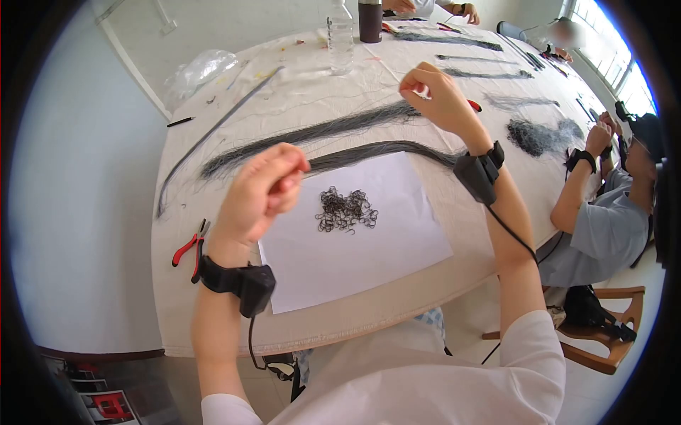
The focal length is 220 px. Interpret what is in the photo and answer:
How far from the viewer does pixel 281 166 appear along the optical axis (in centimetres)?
20.0

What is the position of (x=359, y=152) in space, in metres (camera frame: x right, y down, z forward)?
(0.036, -0.115, 0.392)

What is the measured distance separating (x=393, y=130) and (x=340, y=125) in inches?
4.21

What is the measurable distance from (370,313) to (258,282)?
0.17 meters

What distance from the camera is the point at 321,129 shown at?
414mm

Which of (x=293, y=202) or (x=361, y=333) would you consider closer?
(x=293, y=202)

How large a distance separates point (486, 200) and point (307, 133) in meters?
0.34

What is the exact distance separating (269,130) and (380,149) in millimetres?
236

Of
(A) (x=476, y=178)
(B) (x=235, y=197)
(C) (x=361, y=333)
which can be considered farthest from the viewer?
(C) (x=361, y=333)

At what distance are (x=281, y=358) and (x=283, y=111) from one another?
1030 millimetres

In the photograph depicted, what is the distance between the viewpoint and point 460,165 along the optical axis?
0.22 meters

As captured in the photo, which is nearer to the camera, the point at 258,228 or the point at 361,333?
the point at 258,228

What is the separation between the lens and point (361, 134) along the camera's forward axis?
408 mm

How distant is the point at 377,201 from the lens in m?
0.35

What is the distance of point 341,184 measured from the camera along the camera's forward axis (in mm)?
369

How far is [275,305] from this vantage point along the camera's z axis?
0.30m

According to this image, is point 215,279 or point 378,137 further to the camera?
point 378,137

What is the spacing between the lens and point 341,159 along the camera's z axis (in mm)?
388

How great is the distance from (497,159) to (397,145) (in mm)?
201

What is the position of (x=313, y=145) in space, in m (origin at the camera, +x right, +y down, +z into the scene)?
(-0.051, -0.132, 0.405)

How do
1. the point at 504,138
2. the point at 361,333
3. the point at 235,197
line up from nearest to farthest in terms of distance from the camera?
the point at 235,197 < the point at 361,333 < the point at 504,138

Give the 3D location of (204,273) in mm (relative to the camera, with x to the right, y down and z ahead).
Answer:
(-150, 67, 200)

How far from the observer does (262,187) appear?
194mm
